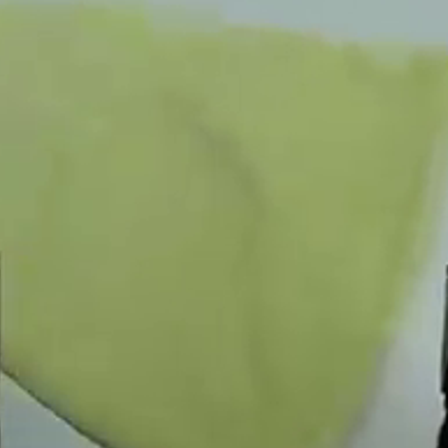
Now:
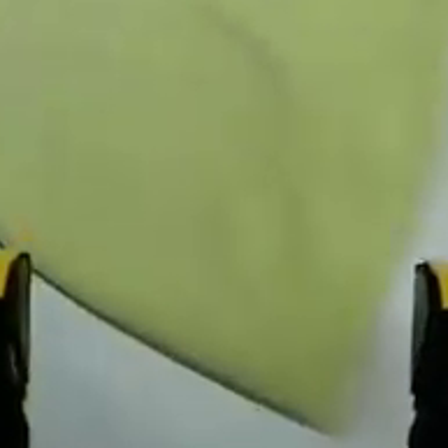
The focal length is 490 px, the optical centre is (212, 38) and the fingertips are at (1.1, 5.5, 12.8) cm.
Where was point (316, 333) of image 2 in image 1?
out of view
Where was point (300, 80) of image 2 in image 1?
[275, 192]
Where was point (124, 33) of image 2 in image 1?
[96, 129]
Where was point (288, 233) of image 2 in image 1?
[255, 355]
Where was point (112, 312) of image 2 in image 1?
[79, 417]
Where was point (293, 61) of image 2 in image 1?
[269, 162]
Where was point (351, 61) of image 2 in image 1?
[330, 172]
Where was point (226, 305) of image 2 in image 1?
[190, 422]
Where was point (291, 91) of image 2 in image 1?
[265, 204]
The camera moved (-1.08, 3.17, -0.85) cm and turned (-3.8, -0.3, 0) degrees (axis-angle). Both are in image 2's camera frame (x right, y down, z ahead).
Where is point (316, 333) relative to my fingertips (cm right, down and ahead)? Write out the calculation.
Same point in image 1: out of view, so can't triangulate
Estimated depth ≈ 12.7 cm
Right of the camera ≈ 3.2 cm
Down from the camera ≈ 9.0 cm
From the fingertips = (right, down, depth) - fingertips = (3.2, 9.0, 12.7) - (1.1, 5.5, 12.8) = (2.1, 3.5, -0.1) cm
Between the fingers? no
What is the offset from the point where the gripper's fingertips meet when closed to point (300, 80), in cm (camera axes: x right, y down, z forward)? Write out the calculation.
Same point in image 1: (275, 192)
Lens distortion: small
Corrected for the turn = (275, 192) rotated by (3.8, 0.3, 0) degrees = (276, 157)
Disparity in y = 157 - 80 = 77 px
Pixels from centre = 157 - 38 = 119 px
Depth = (focal length · move down - pixels from centre · move ahead) / disparity = (490 · 3.17 - 119 · (-0.85)) / 77 = (1553.3 - (-101.15)) / 77 = 1654.45 / 77 = 21.5 cm
Right of the camera = (x - centre x) · depth / focal length = (300 - 212) · 21.5 / 490 = 3.9 cm
Down from the camera = (y - centre y) · depth / focal length = (80 - 38) · 21.5 / 490 = 1.8 cm
From the fingertips = (right, down, depth) - fingertips = (3.9, 1.8, 21.5) - (1.1, 5.5, 12.8) = (2.8, -3.7, 8.7) cm
Between the fingers? no
